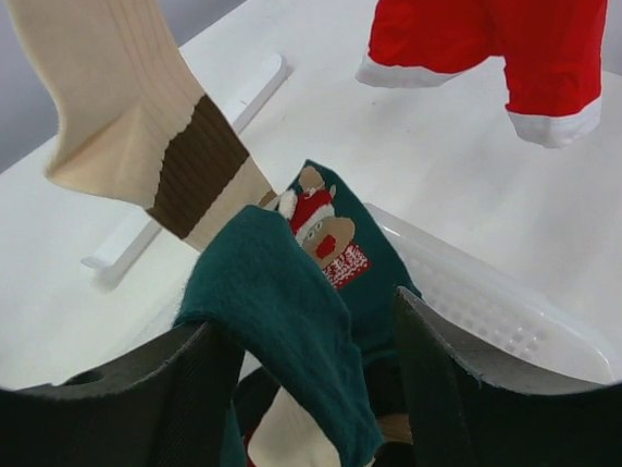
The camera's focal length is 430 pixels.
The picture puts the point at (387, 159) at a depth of 480 millimetres.
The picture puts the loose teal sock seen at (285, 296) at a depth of 152 millimetres.
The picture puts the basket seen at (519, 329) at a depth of 275 millimetres.
